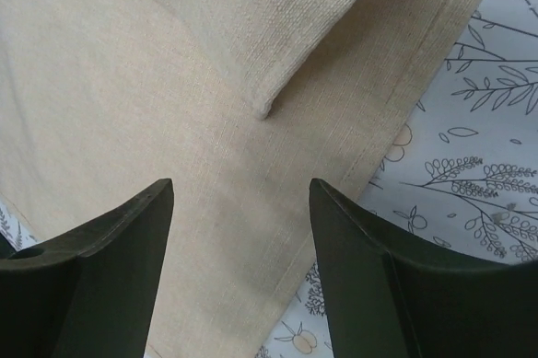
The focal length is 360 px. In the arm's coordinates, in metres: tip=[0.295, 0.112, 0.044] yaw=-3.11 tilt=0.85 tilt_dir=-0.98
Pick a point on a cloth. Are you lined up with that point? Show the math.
Cloth: at (87, 98)
Where the gripper would land if it went straight down: (274, 171)
Gap right in the image ≈ -0.142 m
Gap up in the image ≈ 0.032 m
Image right, in the arm's axes = (cos(yaw), sin(yaw)) = (cos(-3.11), sin(-3.11)) = (-1.000, -0.032)
Image up, in the arm's axes = (-sin(yaw), cos(yaw)) = (0.032, -1.000)
Move = gap right · image right + gap up · image up = -0.142 · (-1.000, -0.032) + 0.032 · (0.032, -1.000) = (0.143, -0.027) m
Target = tip + move = (0.295, 0.112) + (0.143, -0.027) = (0.438, 0.085) m
Distance to move = √(0.143² + (-0.027)²) = 0.146 m
Lined up (within 0.02 m)? 0.146 ≥ 0.02, so no
